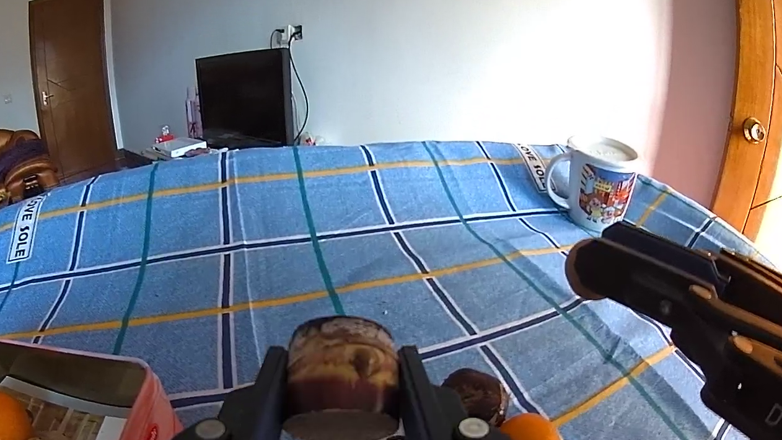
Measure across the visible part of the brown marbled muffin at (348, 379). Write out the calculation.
Real size ~ 3.0 cm
Edge pixels: (287, 378), (398, 381)
Size in the image = sqrt((398 - 287)**2 + (381 - 378)**2) = 111 px
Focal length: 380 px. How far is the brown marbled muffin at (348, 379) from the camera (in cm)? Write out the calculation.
Depth = focal length * real size / size in the image = 380 * 3.0 / 111 = 10.3 cm
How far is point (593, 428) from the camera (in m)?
0.160
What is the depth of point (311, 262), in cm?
31.1
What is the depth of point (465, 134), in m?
1.211
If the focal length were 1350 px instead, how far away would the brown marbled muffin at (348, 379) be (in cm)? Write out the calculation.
Depth = focal length * real size / size in the image = 1350 * 3.0 / 111 = 36.5 cm
